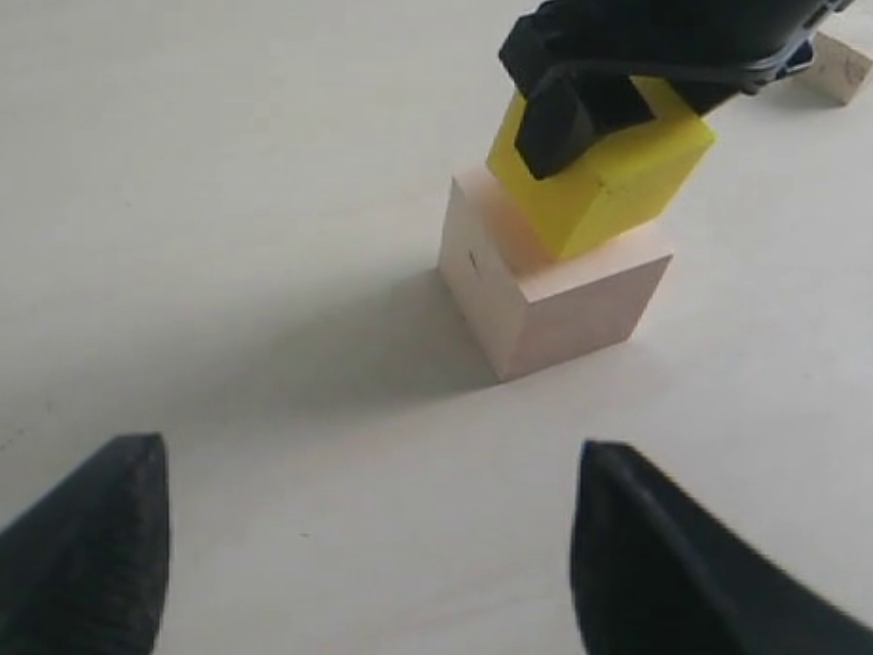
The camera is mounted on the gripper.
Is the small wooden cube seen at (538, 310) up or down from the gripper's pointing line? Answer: down
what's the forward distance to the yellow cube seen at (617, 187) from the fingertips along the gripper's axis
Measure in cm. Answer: approximately 26.2 centimetres
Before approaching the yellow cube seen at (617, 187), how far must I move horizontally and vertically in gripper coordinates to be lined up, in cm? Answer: right 9.8 centimetres / down 3.3 centimetres
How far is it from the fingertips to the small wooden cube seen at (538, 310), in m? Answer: approximately 0.316 metres
